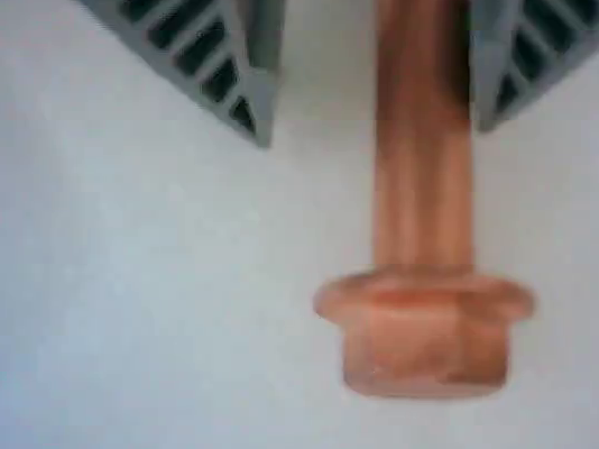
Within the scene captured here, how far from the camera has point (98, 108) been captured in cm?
10.6

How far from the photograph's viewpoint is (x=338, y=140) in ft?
0.346

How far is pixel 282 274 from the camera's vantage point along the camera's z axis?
0.381 ft

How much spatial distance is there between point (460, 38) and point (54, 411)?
4.90 inches

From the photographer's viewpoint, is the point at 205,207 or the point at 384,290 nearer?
the point at 384,290

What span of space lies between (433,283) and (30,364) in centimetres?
10.0

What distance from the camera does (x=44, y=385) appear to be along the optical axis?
12.5 cm

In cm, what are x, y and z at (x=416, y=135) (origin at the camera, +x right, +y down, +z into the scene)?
(1.9, -1.5, 8.4)

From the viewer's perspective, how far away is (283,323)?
119mm

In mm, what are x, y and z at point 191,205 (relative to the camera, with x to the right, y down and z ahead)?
(-24, -4, 112)

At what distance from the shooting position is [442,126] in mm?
85

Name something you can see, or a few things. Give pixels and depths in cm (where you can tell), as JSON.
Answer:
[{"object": "white sheet", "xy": [90, 330]}, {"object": "copper bolt", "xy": [422, 239], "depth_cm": 8.1}]

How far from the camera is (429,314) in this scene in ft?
0.259

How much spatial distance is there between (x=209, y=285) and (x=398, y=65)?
0.063m

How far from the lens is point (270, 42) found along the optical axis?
7.7 cm

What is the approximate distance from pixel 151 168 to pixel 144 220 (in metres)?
0.012

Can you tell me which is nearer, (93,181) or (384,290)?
(384,290)
